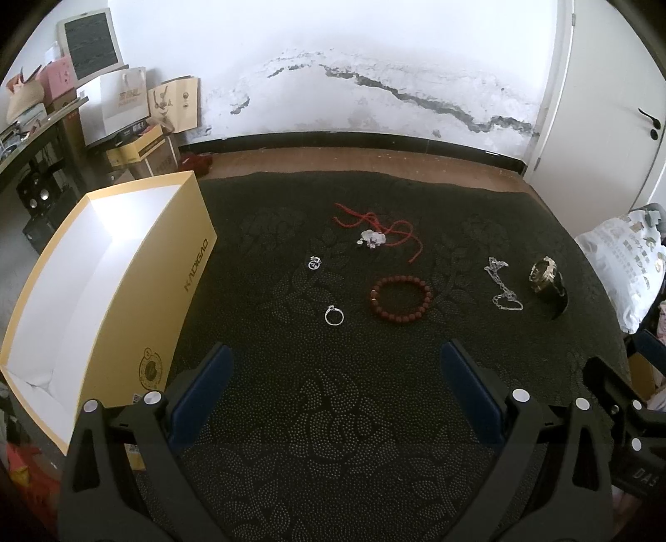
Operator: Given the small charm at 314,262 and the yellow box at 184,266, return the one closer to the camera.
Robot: It's the yellow box.
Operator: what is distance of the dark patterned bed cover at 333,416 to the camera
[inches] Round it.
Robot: Estimated at 8 in.
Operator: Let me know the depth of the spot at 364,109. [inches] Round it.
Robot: Its depth is about 51 in.
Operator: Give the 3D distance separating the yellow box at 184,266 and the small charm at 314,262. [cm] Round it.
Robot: Just about 15 cm.
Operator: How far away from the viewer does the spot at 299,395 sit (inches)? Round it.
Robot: 8 in from the camera.
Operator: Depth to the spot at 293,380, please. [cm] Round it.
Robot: Maybe 22 cm.
